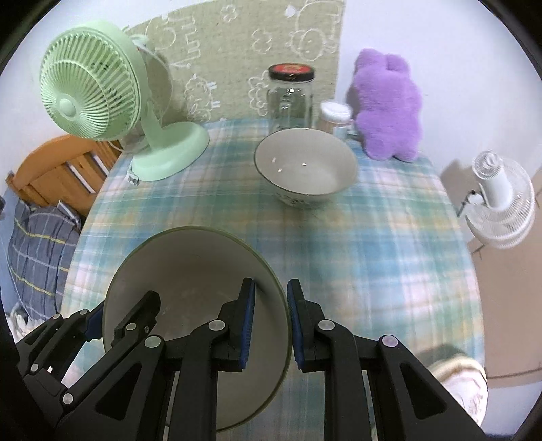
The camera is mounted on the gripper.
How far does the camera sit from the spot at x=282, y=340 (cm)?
9.8 cm
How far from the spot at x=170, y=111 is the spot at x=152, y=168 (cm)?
17.4 cm
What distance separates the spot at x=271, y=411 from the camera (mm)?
162 mm
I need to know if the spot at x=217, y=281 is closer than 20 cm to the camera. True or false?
true
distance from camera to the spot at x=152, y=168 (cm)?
32.6 cm
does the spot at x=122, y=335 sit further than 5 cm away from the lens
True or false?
true
